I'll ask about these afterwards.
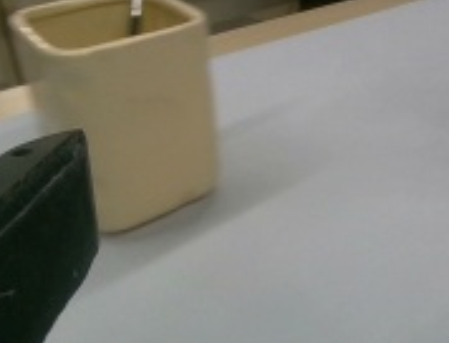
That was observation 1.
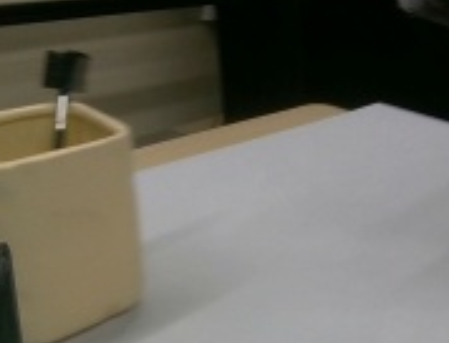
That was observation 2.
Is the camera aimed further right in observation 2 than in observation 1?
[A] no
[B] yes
B
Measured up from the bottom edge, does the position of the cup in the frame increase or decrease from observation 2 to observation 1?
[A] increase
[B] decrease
A
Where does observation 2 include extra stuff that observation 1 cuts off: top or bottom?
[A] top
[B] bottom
A
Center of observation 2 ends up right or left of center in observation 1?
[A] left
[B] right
B
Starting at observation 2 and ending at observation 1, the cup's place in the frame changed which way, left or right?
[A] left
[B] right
B
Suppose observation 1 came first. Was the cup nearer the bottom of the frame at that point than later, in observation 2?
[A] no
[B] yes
A
